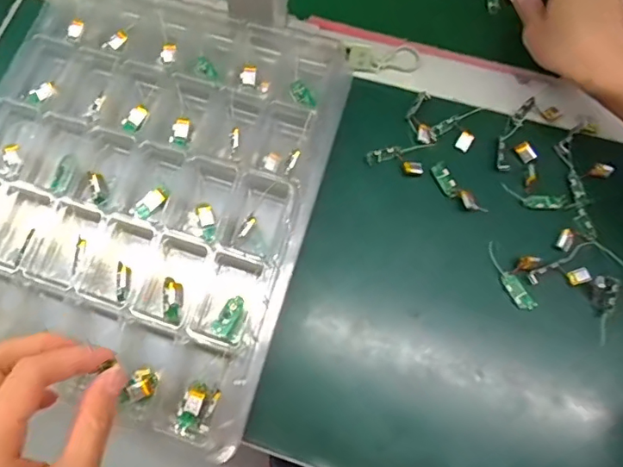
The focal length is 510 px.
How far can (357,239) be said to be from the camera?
1.355ft

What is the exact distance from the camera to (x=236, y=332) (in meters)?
0.328

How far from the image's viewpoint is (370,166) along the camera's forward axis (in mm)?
407

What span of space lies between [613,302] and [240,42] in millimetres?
327

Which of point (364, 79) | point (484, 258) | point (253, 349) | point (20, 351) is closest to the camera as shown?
point (20, 351)

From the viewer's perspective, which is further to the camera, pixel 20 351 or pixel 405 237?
pixel 405 237

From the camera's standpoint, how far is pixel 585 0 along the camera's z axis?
38.5 cm

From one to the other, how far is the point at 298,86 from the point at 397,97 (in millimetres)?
95

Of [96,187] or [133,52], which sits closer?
[96,187]

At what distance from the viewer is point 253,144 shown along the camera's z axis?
0.370m

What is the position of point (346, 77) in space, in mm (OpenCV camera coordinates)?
(28, -125, 402)

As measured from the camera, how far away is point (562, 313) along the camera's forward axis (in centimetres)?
38.7

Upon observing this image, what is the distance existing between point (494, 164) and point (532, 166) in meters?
0.029

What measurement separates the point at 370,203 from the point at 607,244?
6.62 inches

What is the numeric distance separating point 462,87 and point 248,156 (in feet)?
0.653

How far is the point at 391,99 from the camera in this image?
42.7 cm

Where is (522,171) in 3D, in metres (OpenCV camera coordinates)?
(0.163, -0.050, 0.413)

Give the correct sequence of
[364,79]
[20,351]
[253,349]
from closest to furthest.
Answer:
1. [20,351]
2. [253,349]
3. [364,79]

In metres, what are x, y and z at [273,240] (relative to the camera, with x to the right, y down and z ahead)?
(-0.027, 0.005, 0.356)

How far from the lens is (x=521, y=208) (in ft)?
1.317

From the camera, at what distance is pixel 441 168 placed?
40.9 cm

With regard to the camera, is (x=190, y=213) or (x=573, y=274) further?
(x=573, y=274)

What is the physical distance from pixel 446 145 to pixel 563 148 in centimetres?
8.9
